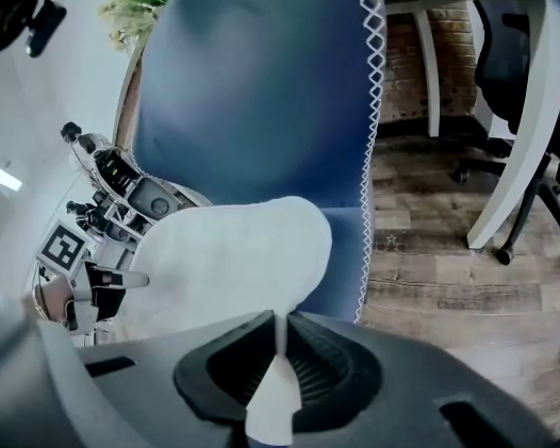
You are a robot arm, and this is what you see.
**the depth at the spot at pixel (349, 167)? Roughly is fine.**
17 centimetres

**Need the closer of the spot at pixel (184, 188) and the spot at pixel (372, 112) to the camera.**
the spot at pixel (372, 112)

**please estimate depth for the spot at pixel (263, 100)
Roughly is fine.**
15 centimetres

